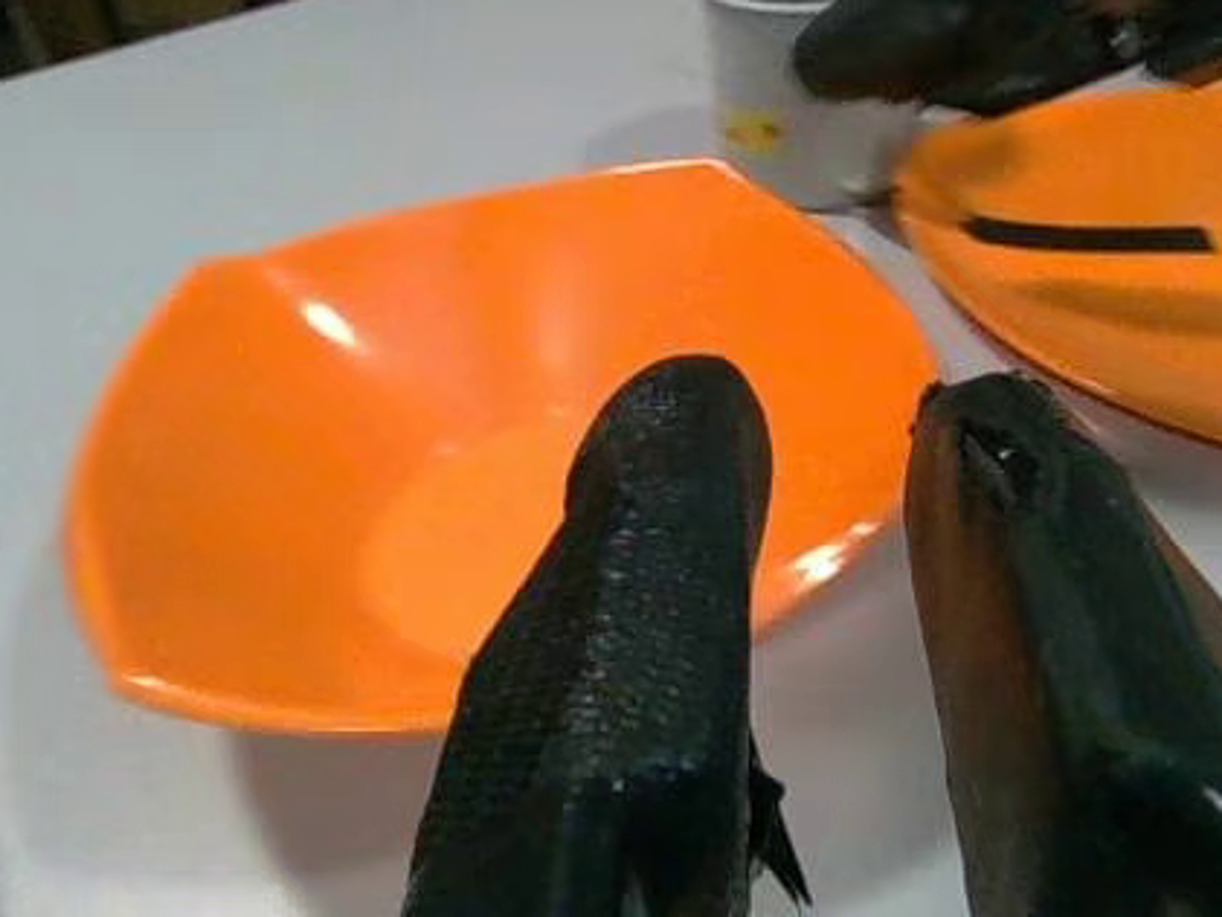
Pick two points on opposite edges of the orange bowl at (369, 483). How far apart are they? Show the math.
Actual span ≈ 18.1 cm
Opposite edges: (67, 570), (918, 327)
Apparent span = sqrt((918 - 67)^2 + (570 - 327)^2) = 885 px
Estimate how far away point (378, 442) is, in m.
0.322
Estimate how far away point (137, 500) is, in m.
0.254
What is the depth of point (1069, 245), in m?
0.396
